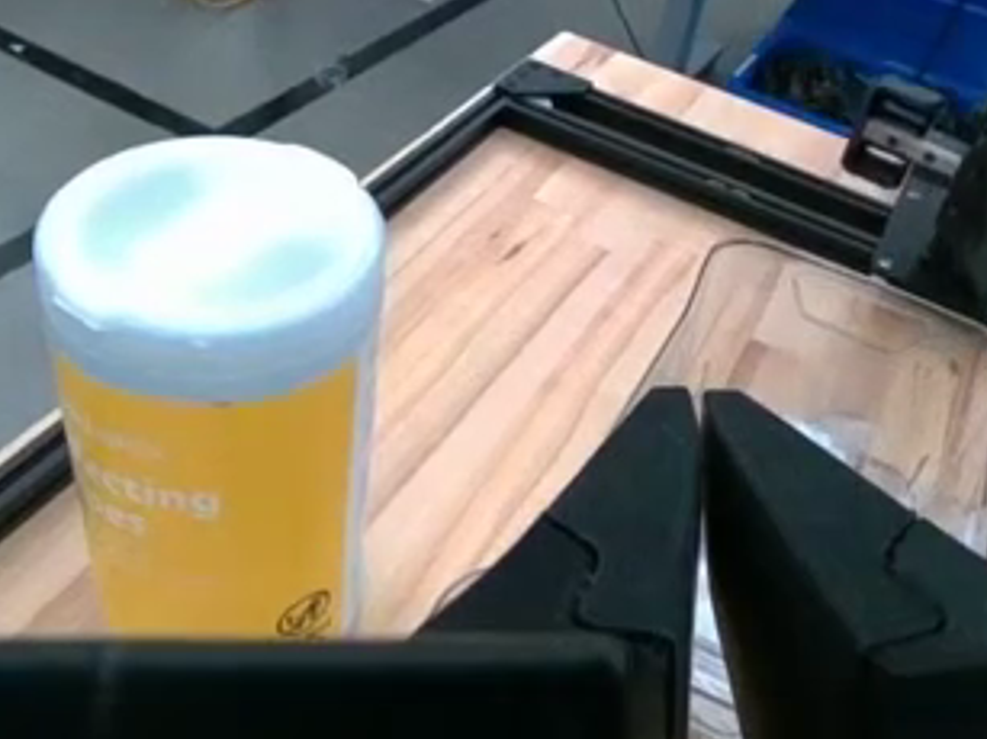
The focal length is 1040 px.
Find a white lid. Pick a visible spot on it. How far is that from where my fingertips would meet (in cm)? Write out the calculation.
Where the fingertips would meet: pixel (702, 444), depth ≈ 11.0 cm
White lid: pixel (210, 255), depth ≈ 31.9 cm
Forward = object depth - fingertip depth = 31.9 - 11.0 = 20.9 cm
Right of the fingertips ≈ -13.2 cm
Down from the fingertips ≈ -2.1 cm
Total distance = √(forward² + right² + down²) = √(20.9² + (-13.2)² + (-2.1)²) = 24.8 cm
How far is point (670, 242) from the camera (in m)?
0.738
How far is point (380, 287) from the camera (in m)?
0.343
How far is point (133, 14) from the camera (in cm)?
253.2
